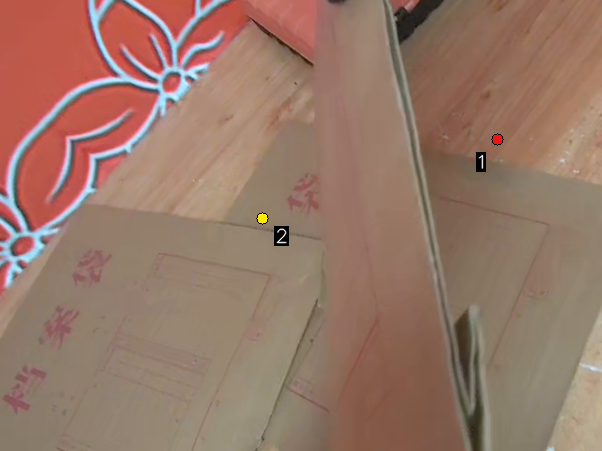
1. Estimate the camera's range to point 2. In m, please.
about 0.481 metres
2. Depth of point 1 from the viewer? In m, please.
about 0.389 metres
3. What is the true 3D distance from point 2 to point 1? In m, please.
about 0.212 metres
